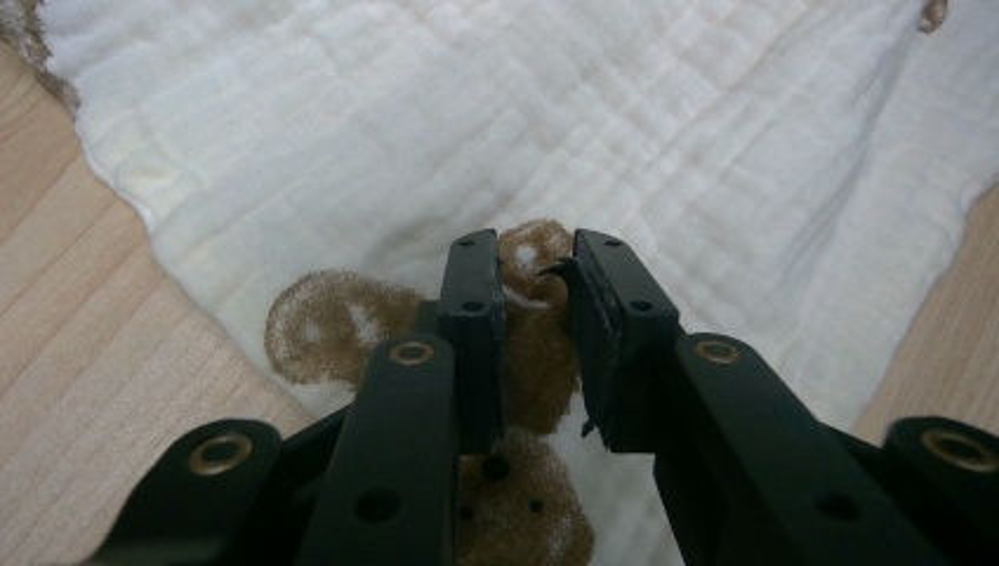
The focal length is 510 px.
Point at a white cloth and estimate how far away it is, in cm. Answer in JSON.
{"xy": [762, 135], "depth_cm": 13.1}
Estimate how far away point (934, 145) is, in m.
0.13
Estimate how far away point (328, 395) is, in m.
0.10
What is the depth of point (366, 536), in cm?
4.6
